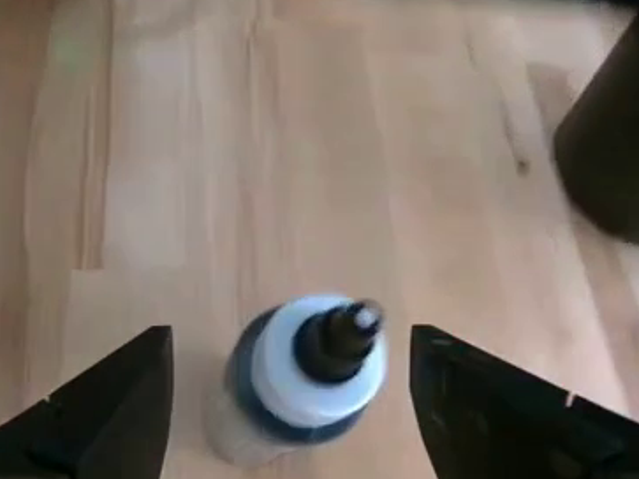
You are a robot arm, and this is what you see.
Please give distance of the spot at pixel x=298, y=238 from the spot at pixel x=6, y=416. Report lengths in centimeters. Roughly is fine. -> Just about 13 centimeters.
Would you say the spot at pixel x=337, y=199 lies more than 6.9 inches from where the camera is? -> yes
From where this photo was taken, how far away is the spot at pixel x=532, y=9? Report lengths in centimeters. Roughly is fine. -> It's roughly 34 centimeters from the lens.
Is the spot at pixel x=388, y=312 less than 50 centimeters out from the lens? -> yes
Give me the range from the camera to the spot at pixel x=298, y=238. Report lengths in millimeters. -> The spot at pixel x=298, y=238 sits about 239 millimeters away.
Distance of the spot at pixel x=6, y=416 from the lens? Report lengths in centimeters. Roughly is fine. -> About 18 centimeters.
